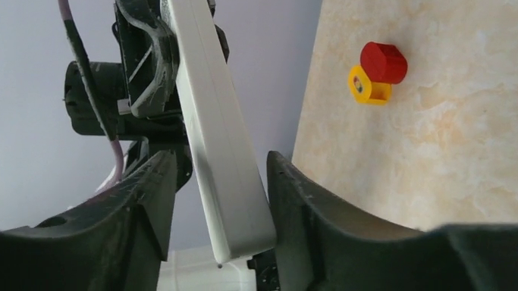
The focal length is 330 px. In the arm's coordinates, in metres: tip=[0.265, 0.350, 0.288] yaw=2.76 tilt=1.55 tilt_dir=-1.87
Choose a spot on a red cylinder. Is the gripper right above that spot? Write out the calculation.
Red cylinder: pixel (384, 62)
Going straight down, the gripper lands at: (219, 156)
Error right in the picture ≈ -0.111 m, after correcting for the viewing angle (in raw pixels, the point is right of the landing spot)
Error up in the picture ≈ 0.215 m
Picture right, in the arm's axes = (cos(yaw), sin(yaw)) = (cos(2.76), sin(2.76)) = (-0.928, 0.372)
Picture up, in the arm's axes = (-sin(yaw), cos(yaw)) = (-0.372, -0.928)
Move = error right * picture right + error up * picture up = -0.111 * (-0.928, 0.372) + 0.215 * (-0.372, -0.928) = (0.023, -0.241) m
New position = tip + move = (0.265, 0.350) + (0.023, -0.241) = (0.288, 0.109) m
Length of the move = sqrt(0.023^2 + (-0.241)^2) = 0.242 m
Lined up (within 0.02 m)? 0.242 >= 0.02, so no
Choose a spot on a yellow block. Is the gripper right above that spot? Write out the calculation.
Yellow block: pixel (365, 88)
Going straight down, the gripper lands at: (219, 156)
Error right in the picture ≈ -0.156 m, after correcting for the viewing angle (in raw pixels, the point is right of the landing spot)
Error up in the picture ≈ 0.209 m
Picture right, in the arm's axes = (cos(yaw), sin(yaw)) = (cos(2.76), sin(2.76)) = (-0.928, 0.372)
Picture up, in the arm's axes = (-sin(yaw), cos(yaw)) = (-0.372, -0.928)
Move = error right * picture right + error up * picture up = -0.156 * (-0.928, 0.372) + 0.209 * (-0.372, -0.928) = (0.067, -0.252) m
New position = tip + move = (0.265, 0.350) + (0.067, -0.252) = (0.332, 0.098) m
Length of the move = sqrt(0.067^2 + (-0.252)^2) = 0.261 m
Lined up (within 0.02 m)? 0.261 >= 0.02, so no
